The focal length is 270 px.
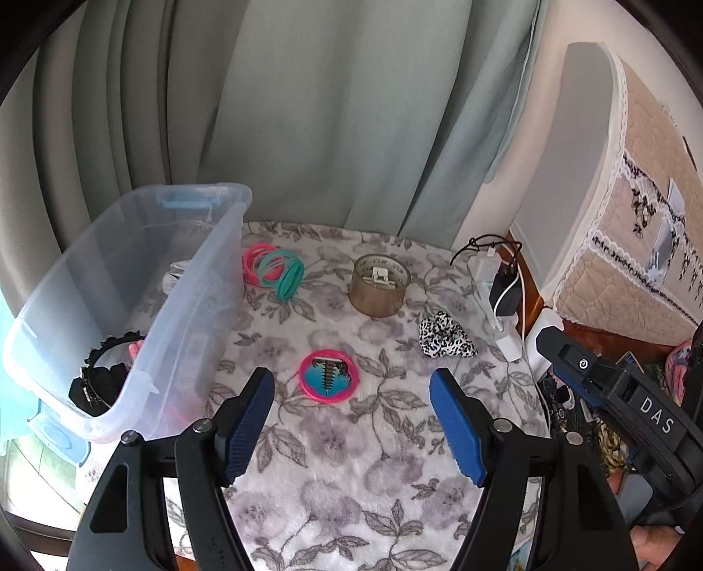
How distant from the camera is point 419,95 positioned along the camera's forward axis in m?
0.297

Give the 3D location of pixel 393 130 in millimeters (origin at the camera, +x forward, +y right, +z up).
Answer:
(348, 66, 261)

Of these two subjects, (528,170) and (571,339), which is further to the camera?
(528,170)

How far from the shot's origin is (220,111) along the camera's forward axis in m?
0.320

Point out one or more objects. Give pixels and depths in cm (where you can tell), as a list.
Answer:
- pink-rimmed hair clip card (327, 376): 31.4 cm
- gold tape roll (379, 286): 38.6 cm
- leopard scrunchie (444, 336): 35.7 cm
- black headband (103, 377)
- clear plastic bin (189, 307)

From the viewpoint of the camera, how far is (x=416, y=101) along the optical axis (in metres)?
0.306

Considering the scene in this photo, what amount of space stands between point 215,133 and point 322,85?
7.83 inches

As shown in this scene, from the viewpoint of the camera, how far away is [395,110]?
321 mm

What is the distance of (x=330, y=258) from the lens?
0.474 m

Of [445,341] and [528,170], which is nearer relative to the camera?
[445,341]

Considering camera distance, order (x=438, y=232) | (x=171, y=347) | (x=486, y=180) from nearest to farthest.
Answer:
(x=171, y=347)
(x=486, y=180)
(x=438, y=232)

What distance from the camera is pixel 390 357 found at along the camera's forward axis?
1.147ft

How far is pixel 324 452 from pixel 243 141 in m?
0.471

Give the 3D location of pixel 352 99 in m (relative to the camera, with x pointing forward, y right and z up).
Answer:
(0.333, 0.003, 0.316)

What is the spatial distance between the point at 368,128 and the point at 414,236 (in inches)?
9.57

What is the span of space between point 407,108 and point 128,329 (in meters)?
0.527

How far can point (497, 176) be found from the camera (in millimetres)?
435

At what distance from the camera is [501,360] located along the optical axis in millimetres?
371
